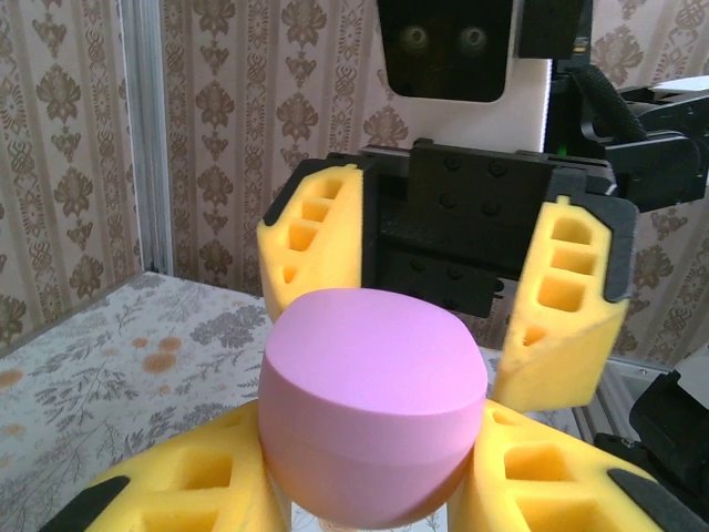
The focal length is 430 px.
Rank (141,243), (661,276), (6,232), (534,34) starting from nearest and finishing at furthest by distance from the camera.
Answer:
1. (534,34)
2. (6,232)
3. (661,276)
4. (141,243)

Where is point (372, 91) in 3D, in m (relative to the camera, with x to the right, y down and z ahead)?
(0.021, -0.258, 0.634)

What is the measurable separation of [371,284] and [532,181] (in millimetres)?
76

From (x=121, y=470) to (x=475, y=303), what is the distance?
0.469ft

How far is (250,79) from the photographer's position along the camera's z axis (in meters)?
0.666

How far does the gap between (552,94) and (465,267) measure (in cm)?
11.6

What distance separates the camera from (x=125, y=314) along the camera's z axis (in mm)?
639

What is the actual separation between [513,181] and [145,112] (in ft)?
2.348

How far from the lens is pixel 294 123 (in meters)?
0.677

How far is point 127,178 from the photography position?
2.379 ft

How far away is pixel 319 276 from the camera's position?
0.131 meters

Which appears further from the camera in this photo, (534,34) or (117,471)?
(534,34)

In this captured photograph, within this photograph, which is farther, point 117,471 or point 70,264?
point 70,264

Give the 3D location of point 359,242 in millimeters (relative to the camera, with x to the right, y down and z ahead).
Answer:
(0, -9, 159)

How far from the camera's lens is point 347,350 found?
0.069 m

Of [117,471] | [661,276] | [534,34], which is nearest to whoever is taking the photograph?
[117,471]

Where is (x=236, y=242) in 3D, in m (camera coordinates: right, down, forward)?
(-0.221, -0.044, 0.783)

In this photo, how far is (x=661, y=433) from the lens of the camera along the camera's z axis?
14.89 inches

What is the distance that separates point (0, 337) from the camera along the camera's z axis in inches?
21.91

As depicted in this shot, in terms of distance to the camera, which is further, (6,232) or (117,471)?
(6,232)

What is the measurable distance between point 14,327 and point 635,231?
2.331 feet

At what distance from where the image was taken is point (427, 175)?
162 millimetres

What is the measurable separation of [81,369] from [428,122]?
54.1 cm
